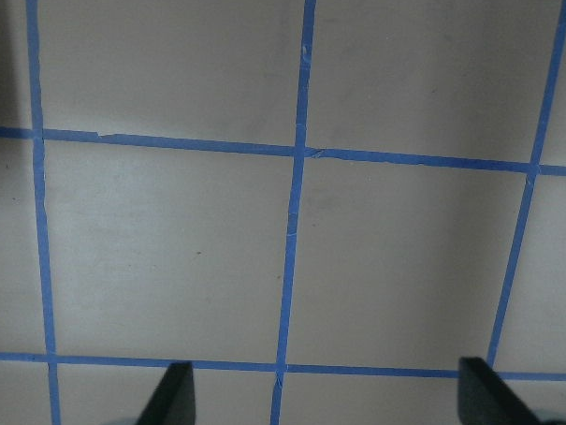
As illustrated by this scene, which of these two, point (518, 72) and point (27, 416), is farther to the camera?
point (27, 416)

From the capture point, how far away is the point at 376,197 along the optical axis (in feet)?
1.43

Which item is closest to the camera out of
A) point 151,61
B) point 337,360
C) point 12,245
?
point 151,61

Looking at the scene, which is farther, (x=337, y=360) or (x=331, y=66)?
(x=337, y=360)

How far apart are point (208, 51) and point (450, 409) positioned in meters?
0.47

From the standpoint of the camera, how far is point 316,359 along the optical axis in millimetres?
481

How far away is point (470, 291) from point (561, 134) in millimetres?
184

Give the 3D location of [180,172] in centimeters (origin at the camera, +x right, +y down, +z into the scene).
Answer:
(-9.9, -3.8, 42.3)

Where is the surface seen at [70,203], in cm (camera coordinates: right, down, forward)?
(-20.6, -0.9, 42.7)

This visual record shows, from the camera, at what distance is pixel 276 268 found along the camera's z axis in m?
0.45

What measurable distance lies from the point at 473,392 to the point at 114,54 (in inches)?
15.33

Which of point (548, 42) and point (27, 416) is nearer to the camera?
point (548, 42)

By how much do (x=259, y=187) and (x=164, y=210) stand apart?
0.10 m

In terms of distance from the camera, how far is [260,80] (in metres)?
0.40

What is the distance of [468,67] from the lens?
40.7cm

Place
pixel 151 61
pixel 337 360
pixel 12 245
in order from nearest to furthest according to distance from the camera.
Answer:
pixel 151 61 → pixel 12 245 → pixel 337 360

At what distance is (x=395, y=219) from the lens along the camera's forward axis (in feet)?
1.45

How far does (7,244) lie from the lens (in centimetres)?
43.5

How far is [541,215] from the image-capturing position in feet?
1.47

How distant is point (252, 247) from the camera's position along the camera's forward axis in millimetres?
445

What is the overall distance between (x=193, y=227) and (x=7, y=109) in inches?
7.86

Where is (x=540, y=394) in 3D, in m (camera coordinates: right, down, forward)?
(0.303, 0.214, 0.504)

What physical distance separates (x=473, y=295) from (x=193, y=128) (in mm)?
342
